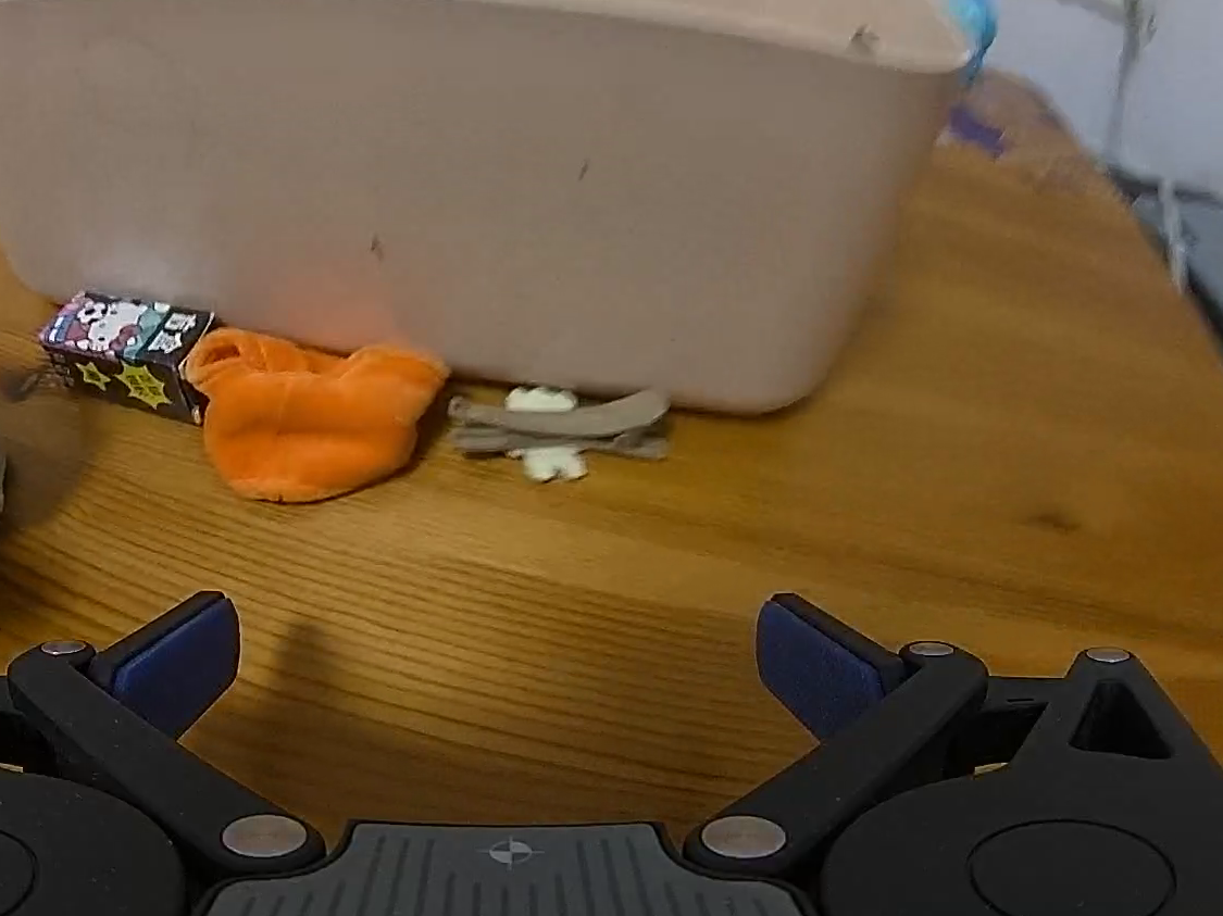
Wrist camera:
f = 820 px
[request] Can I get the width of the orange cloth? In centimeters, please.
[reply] ~5.4 cm
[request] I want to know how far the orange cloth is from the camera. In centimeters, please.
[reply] ~20.0 cm
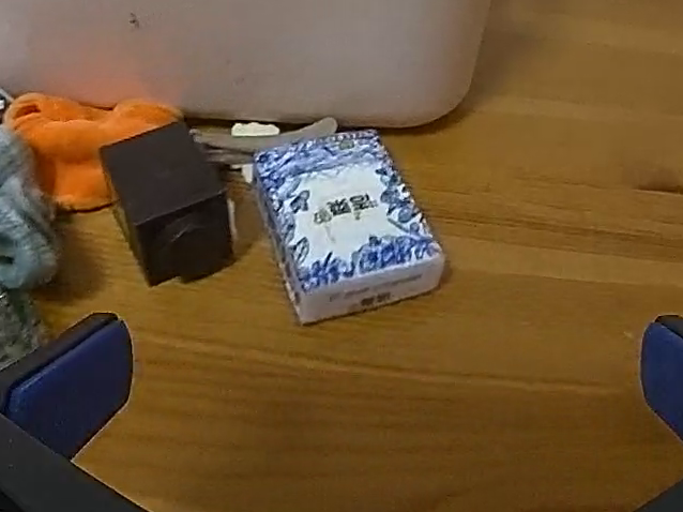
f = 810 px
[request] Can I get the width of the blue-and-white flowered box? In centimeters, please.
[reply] ~4.9 cm
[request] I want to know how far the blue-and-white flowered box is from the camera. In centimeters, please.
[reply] ~25.3 cm
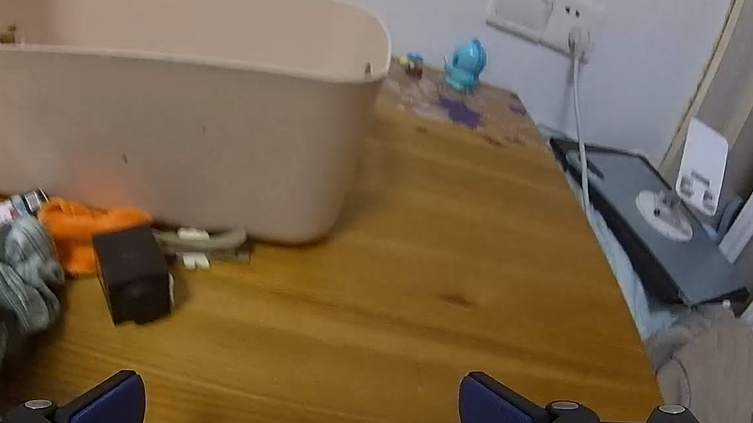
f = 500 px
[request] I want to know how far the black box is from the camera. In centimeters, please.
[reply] ~23.1 cm
